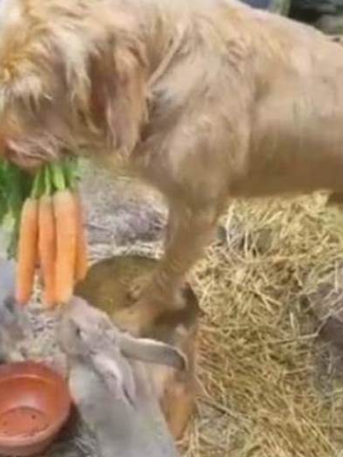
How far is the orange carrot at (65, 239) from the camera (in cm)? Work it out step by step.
Opposite edges: (65, 189), (66, 300)
True span ~ 9.9 cm
Span in the image = sqrt((66 - 65)**2 + (300 - 189)**2) = 111 px
Focal length ~ 1280 px
Distance from the camera = focal length * true span / span in the image = 1280 * 9.9 / 111 = 114.2 cm
